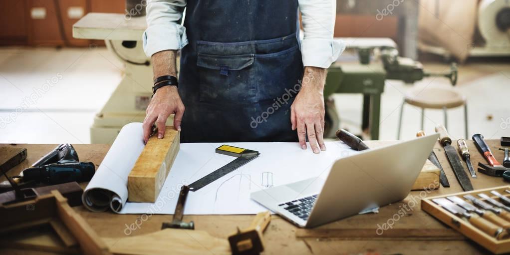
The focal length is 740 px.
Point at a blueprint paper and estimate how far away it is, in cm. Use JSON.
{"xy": [203, 164], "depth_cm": 195.7}
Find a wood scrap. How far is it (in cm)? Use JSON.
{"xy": [384, 235], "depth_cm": 162.9}
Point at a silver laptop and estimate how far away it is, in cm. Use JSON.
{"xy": [352, 184], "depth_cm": 160.0}
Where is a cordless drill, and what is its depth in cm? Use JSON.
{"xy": [59, 167], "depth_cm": 183.7}
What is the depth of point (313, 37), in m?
2.147
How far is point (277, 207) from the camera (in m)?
1.722
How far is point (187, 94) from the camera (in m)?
2.264
